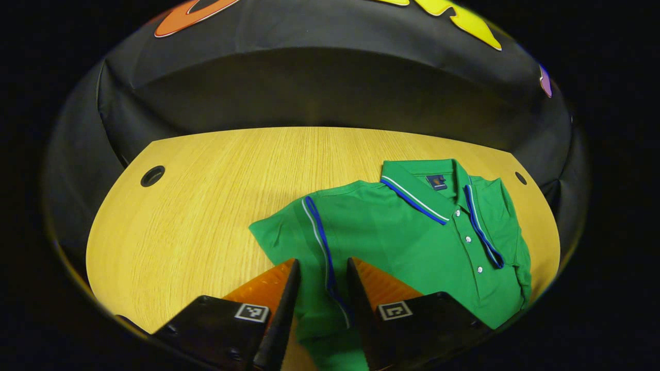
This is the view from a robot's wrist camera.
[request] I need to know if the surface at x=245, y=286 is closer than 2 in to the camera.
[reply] no
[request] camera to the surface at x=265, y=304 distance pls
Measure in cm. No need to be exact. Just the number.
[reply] 6
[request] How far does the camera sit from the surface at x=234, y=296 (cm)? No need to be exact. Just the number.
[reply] 6
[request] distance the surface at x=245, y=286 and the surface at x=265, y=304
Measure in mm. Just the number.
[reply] 23
